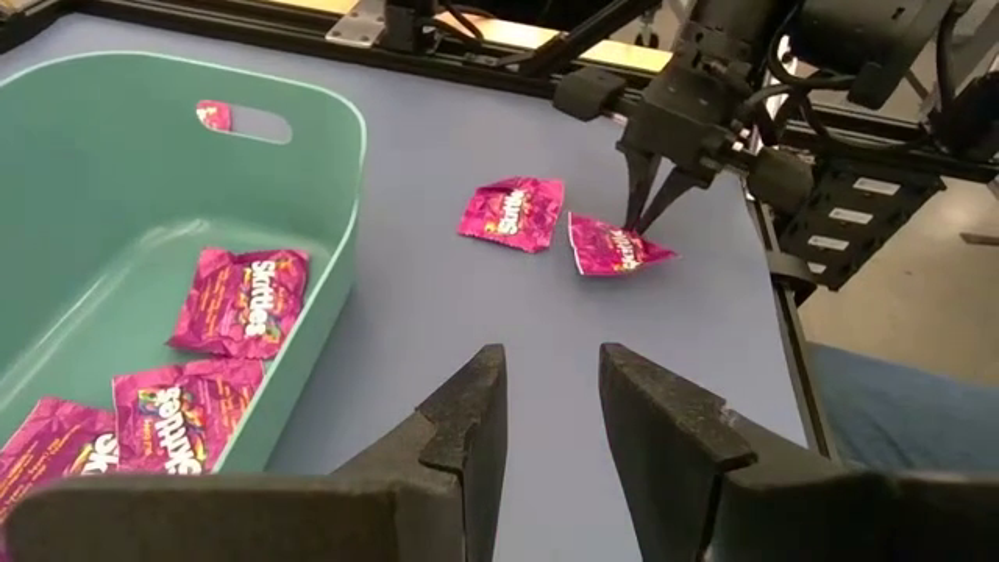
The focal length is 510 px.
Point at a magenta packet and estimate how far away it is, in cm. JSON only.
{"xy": [515, 208], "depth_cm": 41.7}
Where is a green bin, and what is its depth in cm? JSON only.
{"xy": [133, 188], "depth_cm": 33.1}
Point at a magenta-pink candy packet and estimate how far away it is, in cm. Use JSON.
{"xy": [612, 250], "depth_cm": 38.5}
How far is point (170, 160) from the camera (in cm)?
33.1
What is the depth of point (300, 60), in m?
0.542
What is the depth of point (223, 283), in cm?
32.6
